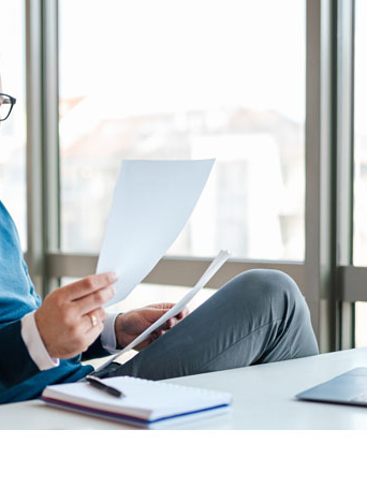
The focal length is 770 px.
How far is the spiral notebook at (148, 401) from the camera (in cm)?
87.8
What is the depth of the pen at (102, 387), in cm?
93.3
